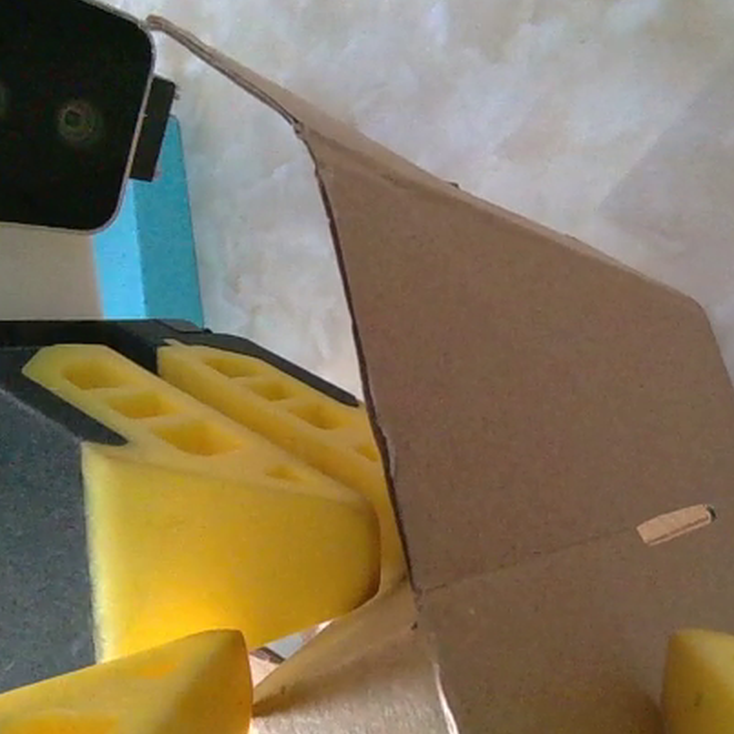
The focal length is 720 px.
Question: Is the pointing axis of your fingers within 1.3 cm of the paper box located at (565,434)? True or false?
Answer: False

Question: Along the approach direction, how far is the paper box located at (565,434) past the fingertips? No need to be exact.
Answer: Something like 2 cm.

